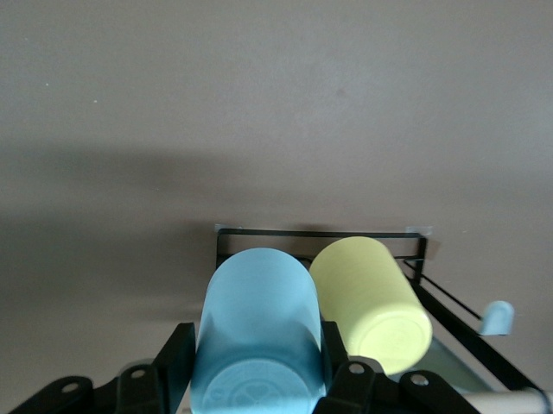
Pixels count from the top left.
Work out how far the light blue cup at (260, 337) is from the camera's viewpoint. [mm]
Approx. 136 millimeters.
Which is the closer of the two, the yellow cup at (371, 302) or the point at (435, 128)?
The yellow cup at (371, 302).
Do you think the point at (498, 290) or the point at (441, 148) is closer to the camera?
The point at (441, 148).
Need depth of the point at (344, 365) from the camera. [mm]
Approx. 116 millimeters.
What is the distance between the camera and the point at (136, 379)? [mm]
Approx. 109 millimeters.
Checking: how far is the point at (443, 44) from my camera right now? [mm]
Approx. 335 millimeters.
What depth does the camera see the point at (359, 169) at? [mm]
Approx. 355 millimeters.
